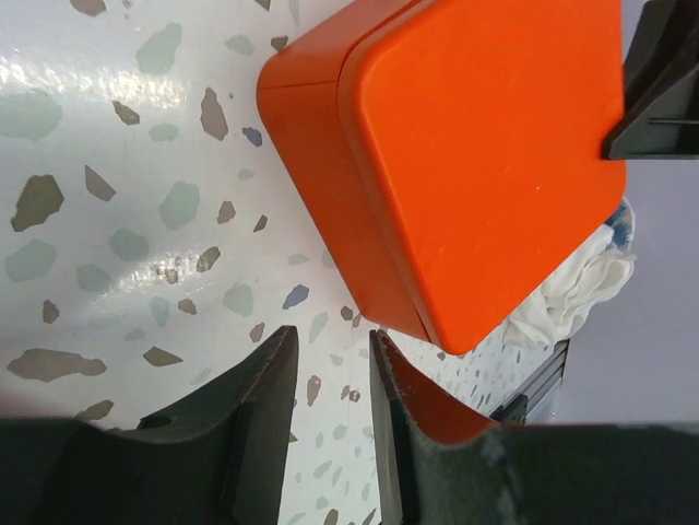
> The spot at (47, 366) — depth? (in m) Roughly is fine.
Around 0.15 m
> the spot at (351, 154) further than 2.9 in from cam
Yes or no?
Yes
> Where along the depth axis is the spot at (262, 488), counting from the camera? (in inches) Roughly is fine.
Around 3 in
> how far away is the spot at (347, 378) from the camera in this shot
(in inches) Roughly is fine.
Around 12 in
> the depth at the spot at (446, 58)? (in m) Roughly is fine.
Around 0.18 m
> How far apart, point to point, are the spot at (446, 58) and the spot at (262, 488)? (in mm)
Around 170 mm
